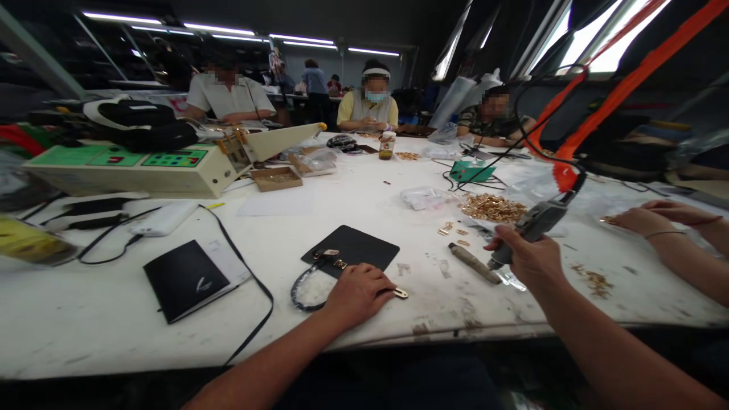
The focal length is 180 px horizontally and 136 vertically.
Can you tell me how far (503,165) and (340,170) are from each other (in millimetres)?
1043

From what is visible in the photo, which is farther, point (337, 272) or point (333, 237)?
point (333, 237)

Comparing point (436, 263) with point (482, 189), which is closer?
point (436, 263)

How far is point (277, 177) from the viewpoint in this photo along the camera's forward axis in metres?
0.741

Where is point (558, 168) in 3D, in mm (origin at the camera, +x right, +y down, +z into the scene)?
(340, -91, 327)

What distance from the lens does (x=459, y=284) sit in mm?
398

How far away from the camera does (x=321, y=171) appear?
0.746 m

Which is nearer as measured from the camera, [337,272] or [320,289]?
[320,289]

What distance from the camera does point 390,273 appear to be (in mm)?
409

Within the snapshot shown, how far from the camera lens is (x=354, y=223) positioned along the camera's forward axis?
54.0 cm

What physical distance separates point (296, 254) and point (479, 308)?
1.365ft

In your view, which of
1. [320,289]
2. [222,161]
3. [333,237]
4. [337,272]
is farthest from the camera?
[222,161]

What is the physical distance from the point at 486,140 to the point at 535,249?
169.9 cm

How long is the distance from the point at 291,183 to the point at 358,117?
110.8 centimetres

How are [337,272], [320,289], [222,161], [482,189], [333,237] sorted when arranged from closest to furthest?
1. [320,289]
2. [337,272]
3. [333,237]
4. [222,161]
5. [482,189]

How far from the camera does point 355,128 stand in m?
1.492

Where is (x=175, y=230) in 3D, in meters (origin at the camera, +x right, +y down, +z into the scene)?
(-0.527, 0.088, 0.482)

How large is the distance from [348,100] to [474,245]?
1601mm

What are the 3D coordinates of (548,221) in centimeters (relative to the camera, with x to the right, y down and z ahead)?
(27.0, 3.1, 27.5)

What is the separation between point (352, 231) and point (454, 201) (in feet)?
1.360

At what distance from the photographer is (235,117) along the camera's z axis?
4.156 ft

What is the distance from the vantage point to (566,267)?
466 mm

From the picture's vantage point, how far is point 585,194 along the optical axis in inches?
29.30
